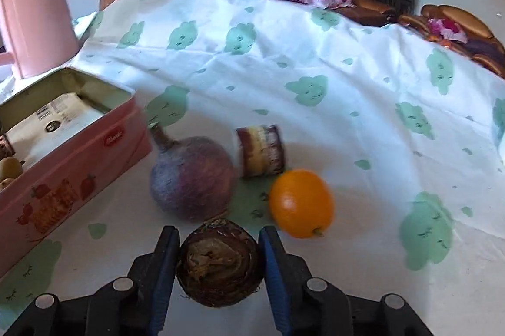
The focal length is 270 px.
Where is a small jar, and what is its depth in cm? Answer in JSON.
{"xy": [260, 150], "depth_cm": 16.1}
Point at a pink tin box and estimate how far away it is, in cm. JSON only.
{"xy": [49, 200], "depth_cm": 14.4}
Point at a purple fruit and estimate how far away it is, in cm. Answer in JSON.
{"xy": [192, 185], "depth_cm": 13.1}
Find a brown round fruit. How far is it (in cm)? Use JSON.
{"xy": [219, 268], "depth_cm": 9.8}
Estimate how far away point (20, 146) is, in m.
0.22
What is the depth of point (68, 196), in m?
0.15
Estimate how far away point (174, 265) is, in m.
0.10
